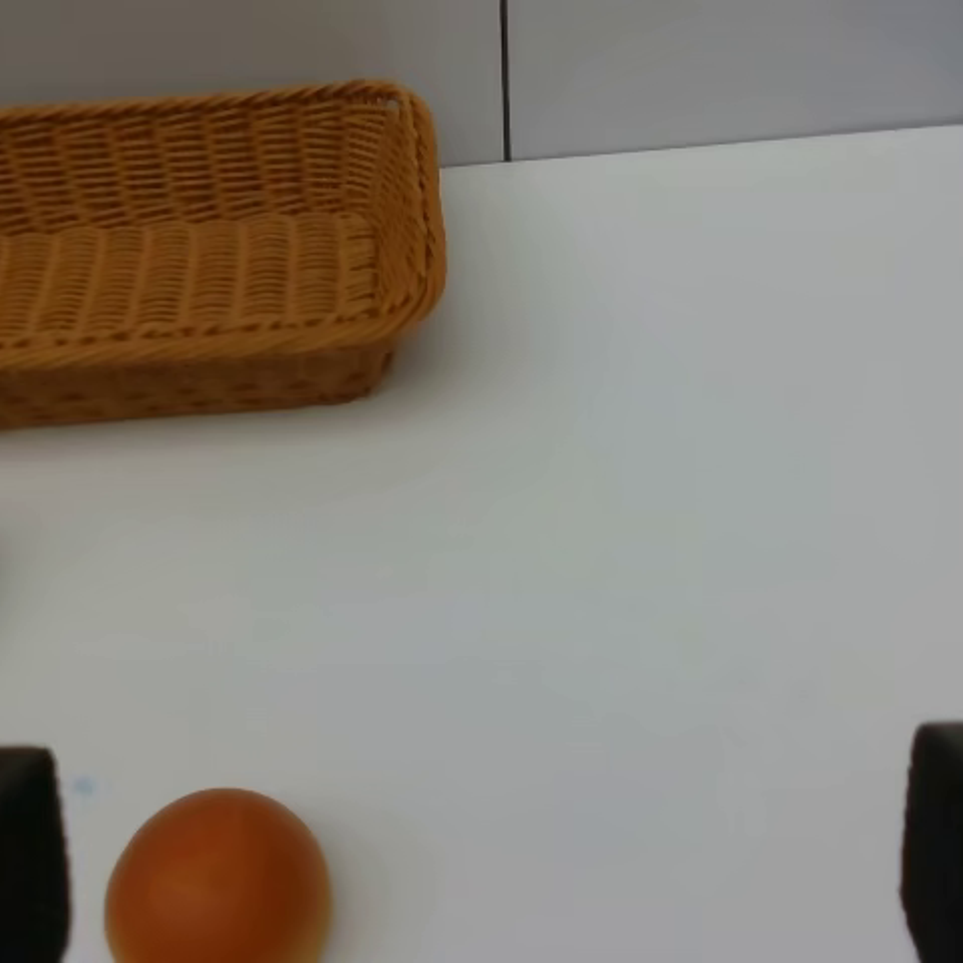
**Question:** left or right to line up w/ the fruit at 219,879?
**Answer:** left

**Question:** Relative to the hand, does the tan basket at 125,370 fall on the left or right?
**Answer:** left

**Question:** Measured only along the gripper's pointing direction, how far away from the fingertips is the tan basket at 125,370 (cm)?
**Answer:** 37.9 centimeters

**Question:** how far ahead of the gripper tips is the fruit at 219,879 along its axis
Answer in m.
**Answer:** 0.172 meters

